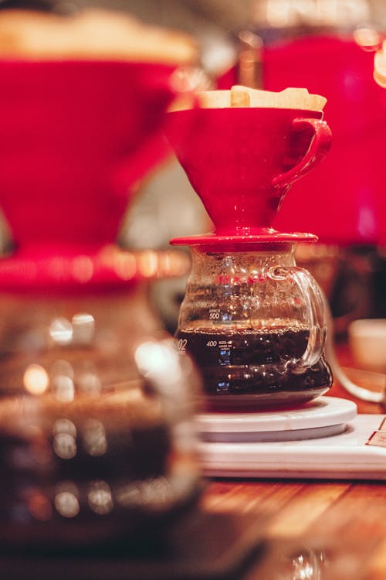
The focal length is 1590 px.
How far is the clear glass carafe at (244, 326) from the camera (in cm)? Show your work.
Opposite edges: (252, 243), (251, 410)
Real span ~ 12.0 cm
Span in the image = sqrt((252 - 251)**2 + (410 - 243)**2) = 167 px
Distance = focal length * real span / span in the image = 1590 * 12.0 / 167 = 114.3 cm
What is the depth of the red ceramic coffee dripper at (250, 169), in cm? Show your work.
Opposite edges: (170, 137), (332, 137)
Real span ~ 11.5 cm
Span in the image = 332 - 170 = 162 px
Distance = focal length * real span / span in the image = 1590 * 11.5 / 162 = 112.9 cm
